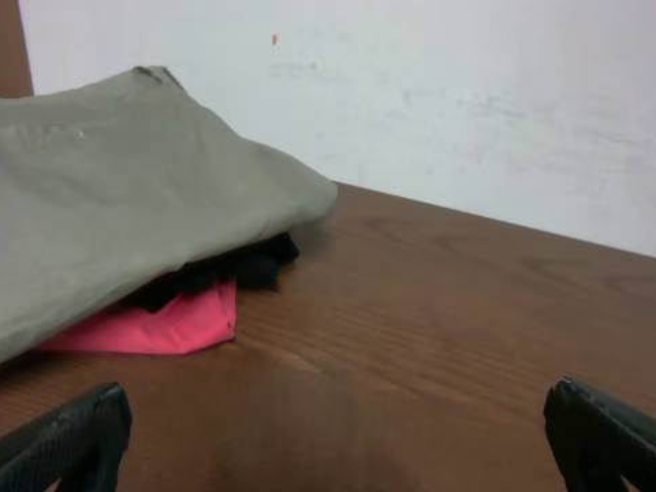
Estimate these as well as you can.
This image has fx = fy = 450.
> Quick check: how far is the white wall at <515, 94> from the shorts at <77, 205>, in centimeters?
About 48.0 centimetres.
> Next, the distance between the surface at <26, 246> and the surface at <243, 47>. Answer in centimeters.
About 40.5 centimetres.
> For this photo, is the surface at <26, 246> or the white wall at <515, 94> closer to the camera?
The surface at <26, 246>.
> Tell me the distance from the camera to the shorts at <77, 205>. Answer in centimeters.
About 29.0 centimetres.
